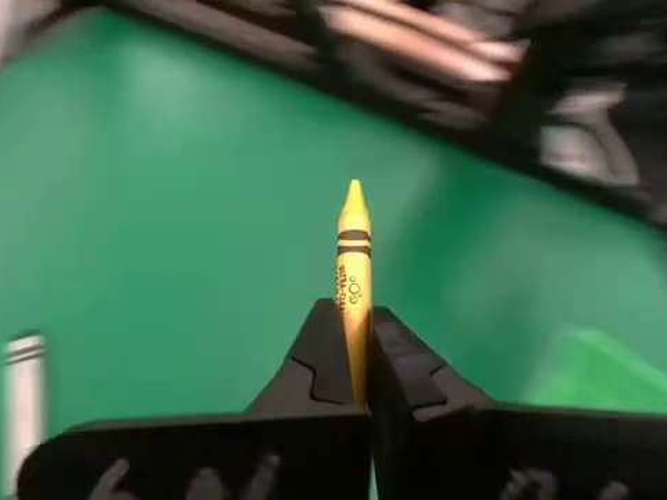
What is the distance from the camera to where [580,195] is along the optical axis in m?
0.337

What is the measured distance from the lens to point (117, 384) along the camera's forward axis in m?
0.206

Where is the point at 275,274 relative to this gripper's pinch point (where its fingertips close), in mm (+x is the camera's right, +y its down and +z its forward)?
(-38, -5, 147)

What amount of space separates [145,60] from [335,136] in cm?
15.8

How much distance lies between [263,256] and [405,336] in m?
0.183

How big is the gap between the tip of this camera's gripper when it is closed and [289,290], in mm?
146

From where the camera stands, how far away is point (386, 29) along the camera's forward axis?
0.387 metres

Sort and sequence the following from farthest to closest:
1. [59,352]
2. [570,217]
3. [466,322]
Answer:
[570,217], [466,322], [59,352]

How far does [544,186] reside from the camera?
338 mm

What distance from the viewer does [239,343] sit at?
0.230m

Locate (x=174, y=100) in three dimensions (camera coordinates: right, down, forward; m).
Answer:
(-0.114, -0.107, 0.318)

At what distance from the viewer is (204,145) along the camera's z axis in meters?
0.300

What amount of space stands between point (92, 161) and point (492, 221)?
10.32 inches

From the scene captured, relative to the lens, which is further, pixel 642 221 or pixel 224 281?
pixel 642 221

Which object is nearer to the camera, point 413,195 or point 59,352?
point 59,352

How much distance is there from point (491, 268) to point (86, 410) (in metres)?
0.235

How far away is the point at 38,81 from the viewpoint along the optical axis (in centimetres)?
30.4

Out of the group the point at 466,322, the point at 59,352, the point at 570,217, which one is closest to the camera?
the point at 59,352

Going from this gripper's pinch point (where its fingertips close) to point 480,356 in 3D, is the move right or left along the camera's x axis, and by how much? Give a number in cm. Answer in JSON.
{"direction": "right", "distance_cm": 7.5}

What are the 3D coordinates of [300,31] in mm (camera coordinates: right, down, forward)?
(-25, -165, 340)

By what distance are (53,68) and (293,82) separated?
0.574ft

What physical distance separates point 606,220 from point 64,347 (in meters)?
0.354

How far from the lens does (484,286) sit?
279 mm

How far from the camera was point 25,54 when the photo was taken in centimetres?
31.7

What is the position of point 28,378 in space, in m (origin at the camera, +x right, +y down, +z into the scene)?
(-0.137, 0.058, 0.194)

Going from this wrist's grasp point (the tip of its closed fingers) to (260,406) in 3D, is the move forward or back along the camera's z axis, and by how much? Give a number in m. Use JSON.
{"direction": "back", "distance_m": 0.048}
